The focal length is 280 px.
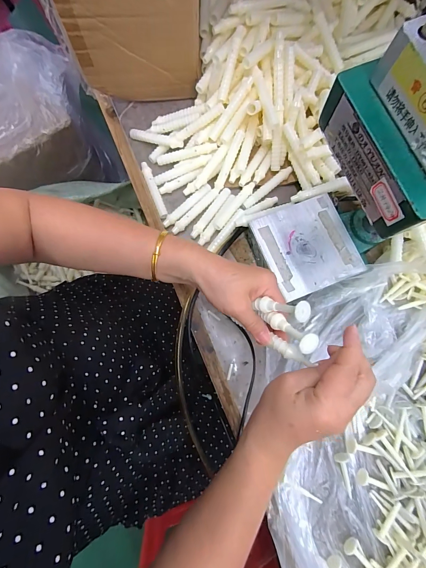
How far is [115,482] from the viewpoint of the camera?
29.8 cm

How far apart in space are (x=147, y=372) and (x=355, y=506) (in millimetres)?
312

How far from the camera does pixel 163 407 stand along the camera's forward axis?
381 millimetres

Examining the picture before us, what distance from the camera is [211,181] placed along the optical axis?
0.438 metres

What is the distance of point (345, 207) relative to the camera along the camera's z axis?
426 millimetres

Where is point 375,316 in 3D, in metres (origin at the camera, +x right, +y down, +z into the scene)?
(0.213, 0.043, 0.371)

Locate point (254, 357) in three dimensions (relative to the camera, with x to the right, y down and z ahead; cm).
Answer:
(5.9, 10.3, 39.5)

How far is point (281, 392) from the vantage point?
25.0 cm

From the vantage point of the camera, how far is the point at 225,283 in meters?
0.281

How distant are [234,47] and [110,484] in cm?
55.6

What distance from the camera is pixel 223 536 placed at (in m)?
0.240

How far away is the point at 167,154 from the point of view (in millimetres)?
435

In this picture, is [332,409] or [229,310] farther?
[229,310]

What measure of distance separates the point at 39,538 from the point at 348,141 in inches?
11.52

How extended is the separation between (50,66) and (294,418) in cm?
89.2

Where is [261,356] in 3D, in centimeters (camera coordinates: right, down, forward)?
(6.8, 10.1, 39.5)

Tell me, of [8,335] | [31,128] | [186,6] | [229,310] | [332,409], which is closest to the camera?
[8,335]

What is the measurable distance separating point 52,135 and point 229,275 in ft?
2.310

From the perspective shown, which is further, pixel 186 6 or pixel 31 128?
pixel 31 128

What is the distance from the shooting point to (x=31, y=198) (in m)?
0.298

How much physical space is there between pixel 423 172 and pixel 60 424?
0.266 metres

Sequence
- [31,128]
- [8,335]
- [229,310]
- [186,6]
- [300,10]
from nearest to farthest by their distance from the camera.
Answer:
[8,335]
[229,310]
[186,6]
[300,10]
[31,128]
